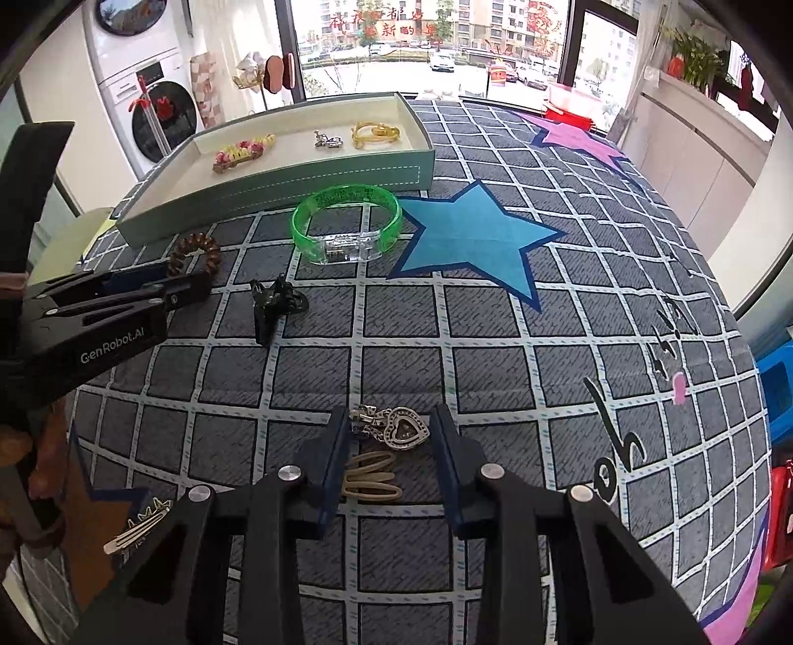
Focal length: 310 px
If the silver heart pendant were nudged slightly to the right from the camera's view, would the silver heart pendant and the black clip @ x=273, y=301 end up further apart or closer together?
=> Further apart
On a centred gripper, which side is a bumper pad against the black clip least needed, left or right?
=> Right
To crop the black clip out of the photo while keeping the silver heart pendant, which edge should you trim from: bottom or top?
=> Top
